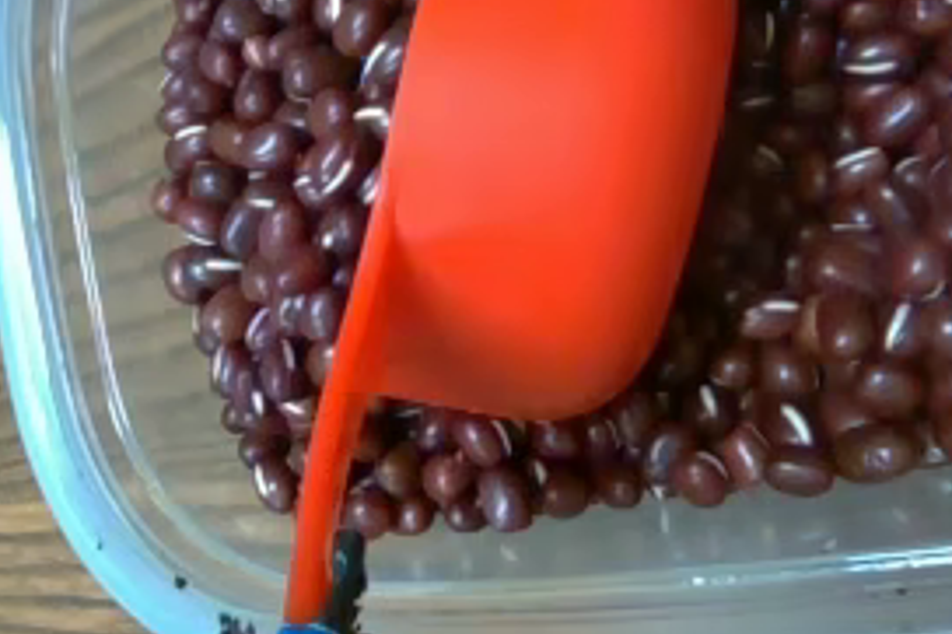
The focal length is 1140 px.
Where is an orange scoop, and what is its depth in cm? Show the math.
Location: (561, 96)
Edges: (374, 225), (669, 298)
Apparent size = √((669 − 374)² + (298 − 225)²) = 304 px
Actual size ≈ 3.1 cm
Distance = focal length × actual size / apparent size = 1140 × 3.1 / 304 = 11.6 cm
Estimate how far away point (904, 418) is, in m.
0.119
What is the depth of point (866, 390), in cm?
12.0
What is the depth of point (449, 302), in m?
0.113
